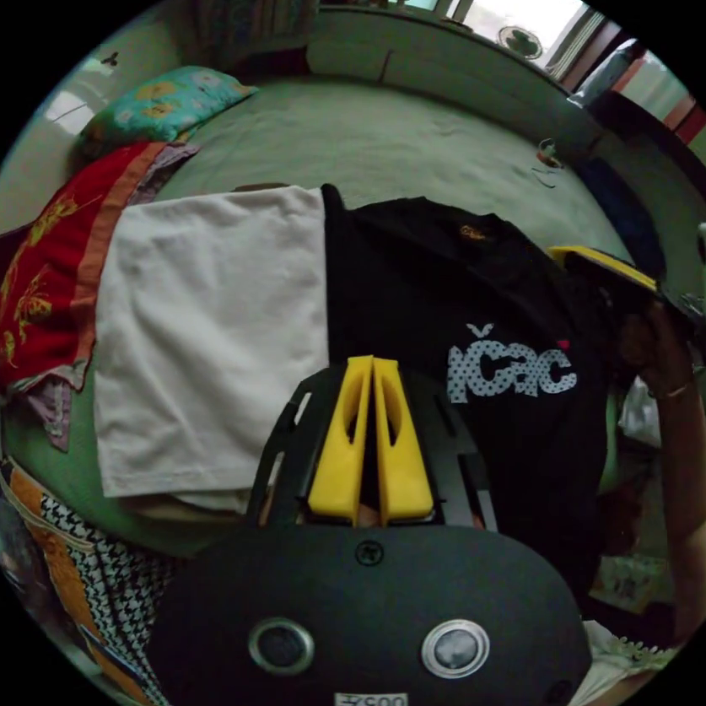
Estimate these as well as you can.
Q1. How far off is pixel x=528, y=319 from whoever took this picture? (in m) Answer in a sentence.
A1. The distance between the lens and pixel x=528, y=319 is 0.376 m.

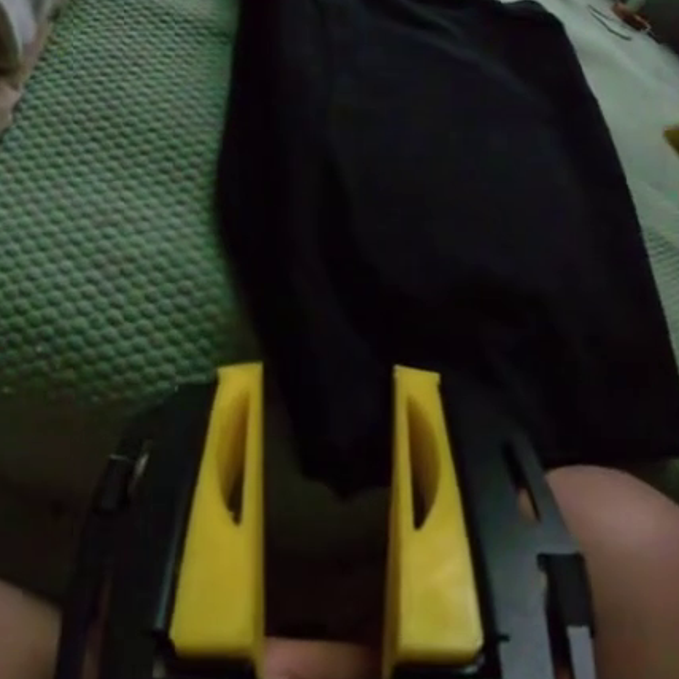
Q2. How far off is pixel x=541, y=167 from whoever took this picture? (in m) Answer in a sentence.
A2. The distance between the lens and pixel x=541, y=167 is 0.372 m.

